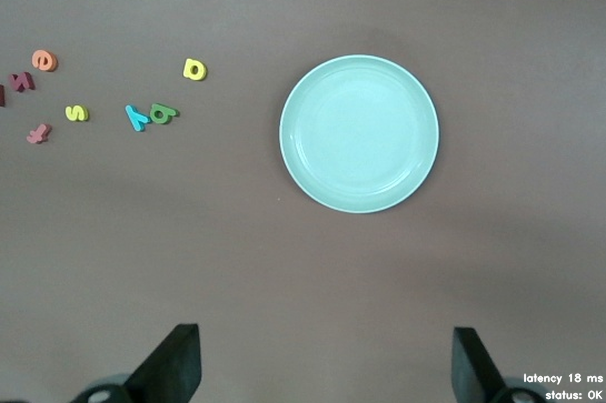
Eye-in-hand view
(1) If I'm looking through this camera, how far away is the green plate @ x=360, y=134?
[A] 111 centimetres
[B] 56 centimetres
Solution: B
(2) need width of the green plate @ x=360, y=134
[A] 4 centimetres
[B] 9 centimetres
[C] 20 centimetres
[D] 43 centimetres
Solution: C
